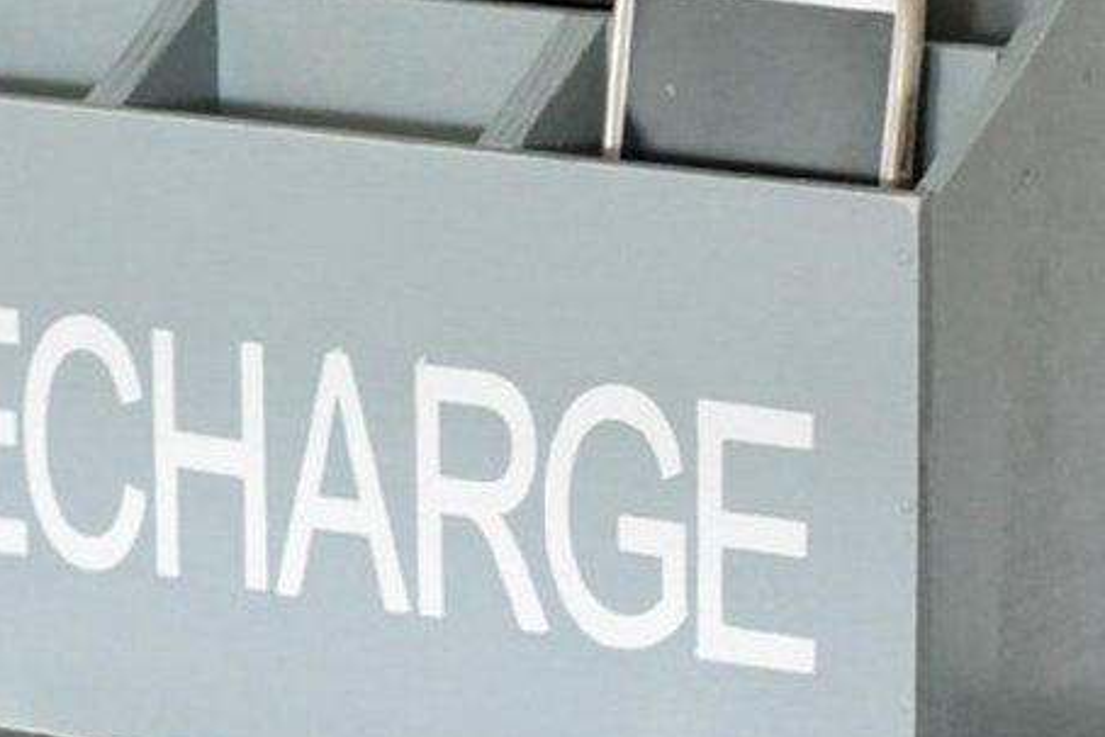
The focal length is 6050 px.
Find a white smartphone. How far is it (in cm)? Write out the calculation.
Position in the image: (765, 54)
Edge pixels: (614, 35), (918, 74)
Size in pixels = √((918 - 614)² + (74 - 35)²) = 306 px
Real size ≈ 7.1 cm
Depth = focal length · real size / size in pixels = 6050 · 7.1 / 306 = 140.4 cm
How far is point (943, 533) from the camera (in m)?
1.37
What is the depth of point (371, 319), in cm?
141.2
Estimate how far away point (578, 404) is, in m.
1.39
